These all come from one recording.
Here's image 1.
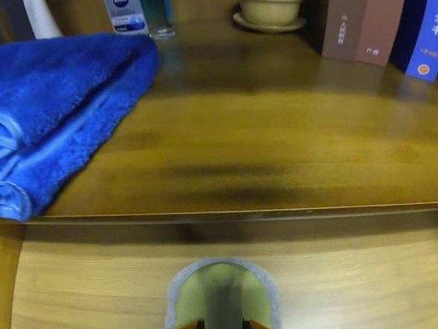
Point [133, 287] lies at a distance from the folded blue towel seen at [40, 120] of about 0.168 m.
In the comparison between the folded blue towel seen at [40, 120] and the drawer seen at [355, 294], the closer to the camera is the folded blue towel.
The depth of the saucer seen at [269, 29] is 0.288 m.
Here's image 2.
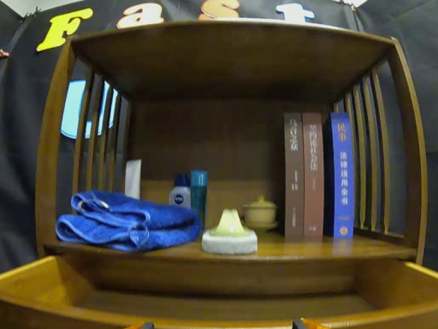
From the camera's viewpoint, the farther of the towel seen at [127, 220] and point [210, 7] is point [210, 7].
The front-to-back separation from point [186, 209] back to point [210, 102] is 0.267 m.
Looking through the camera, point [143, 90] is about 0.639 m away.
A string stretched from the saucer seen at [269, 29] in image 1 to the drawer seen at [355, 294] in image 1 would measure 0.322 m.
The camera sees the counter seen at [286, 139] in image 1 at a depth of 0.178 m.
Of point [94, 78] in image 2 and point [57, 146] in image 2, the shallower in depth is point [57, 146] in image 2.
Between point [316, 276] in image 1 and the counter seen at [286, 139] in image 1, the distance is 0.128 m.
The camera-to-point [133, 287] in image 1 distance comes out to 0.207 m.
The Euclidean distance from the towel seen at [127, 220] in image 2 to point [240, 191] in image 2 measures 0.355 m.
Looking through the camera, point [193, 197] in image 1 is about 0.153 m away.
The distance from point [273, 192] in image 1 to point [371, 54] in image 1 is 0.213 m.
